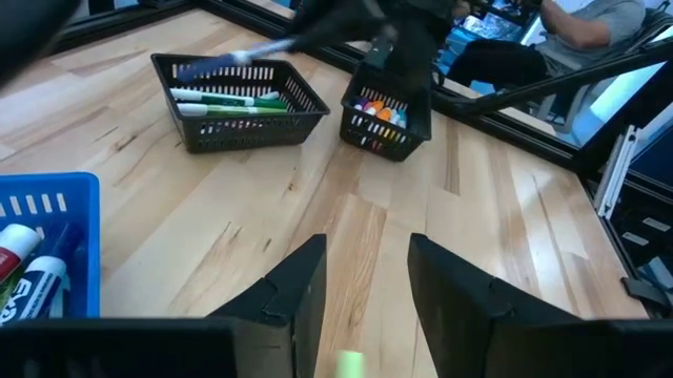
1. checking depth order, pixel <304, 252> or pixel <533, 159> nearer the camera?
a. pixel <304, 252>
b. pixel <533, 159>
a
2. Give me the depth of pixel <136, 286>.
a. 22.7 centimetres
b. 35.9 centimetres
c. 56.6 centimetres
a
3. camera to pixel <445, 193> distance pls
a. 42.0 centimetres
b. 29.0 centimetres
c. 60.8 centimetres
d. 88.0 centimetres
a
